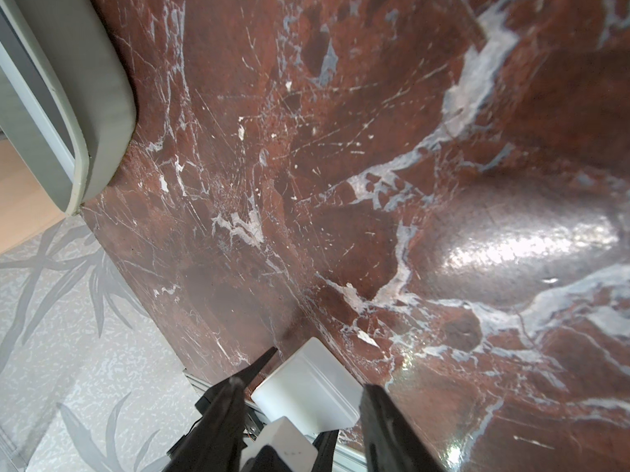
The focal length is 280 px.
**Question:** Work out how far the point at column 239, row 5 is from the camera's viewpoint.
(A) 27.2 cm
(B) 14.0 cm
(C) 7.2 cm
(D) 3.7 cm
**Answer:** (B)

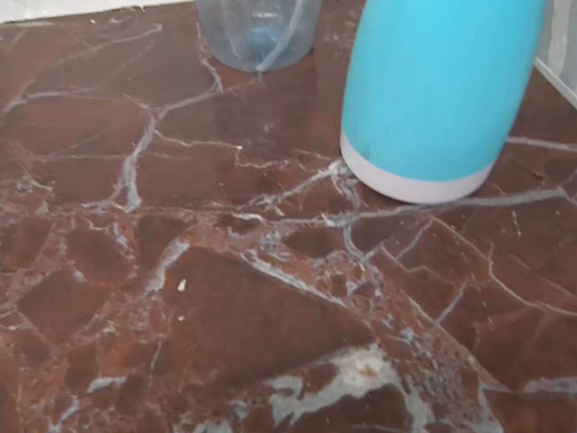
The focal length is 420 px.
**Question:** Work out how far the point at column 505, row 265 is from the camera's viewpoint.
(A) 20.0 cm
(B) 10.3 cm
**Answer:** (A)

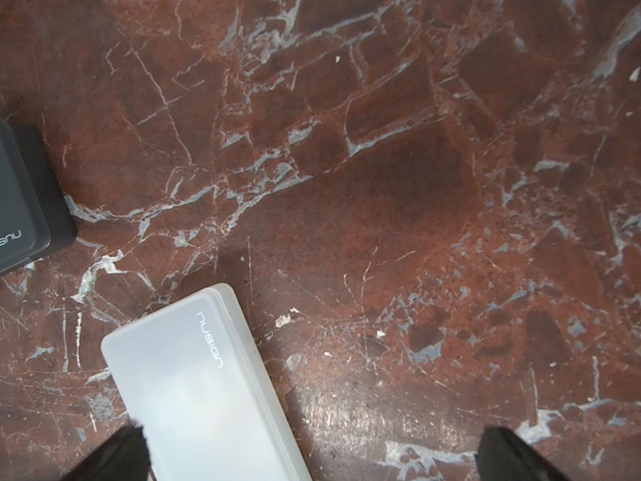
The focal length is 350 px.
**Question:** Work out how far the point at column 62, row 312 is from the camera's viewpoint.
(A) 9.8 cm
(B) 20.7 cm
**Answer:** (B)

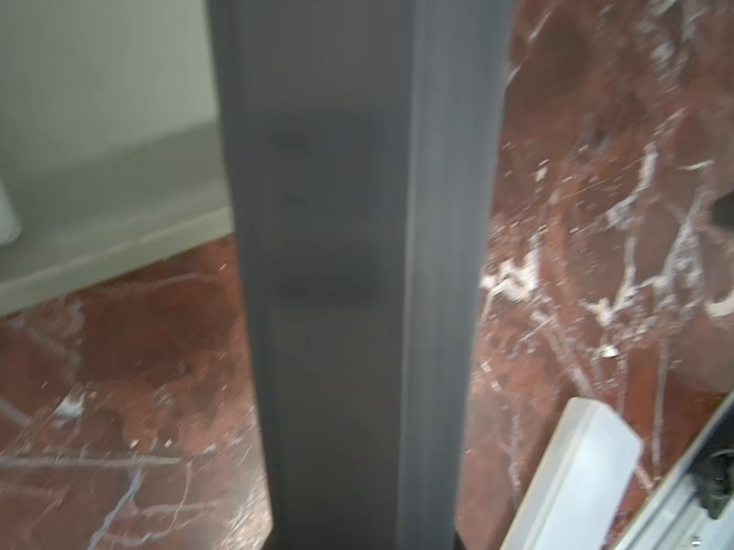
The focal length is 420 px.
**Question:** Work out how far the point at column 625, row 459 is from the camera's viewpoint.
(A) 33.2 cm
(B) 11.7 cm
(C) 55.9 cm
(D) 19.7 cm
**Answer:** (A)

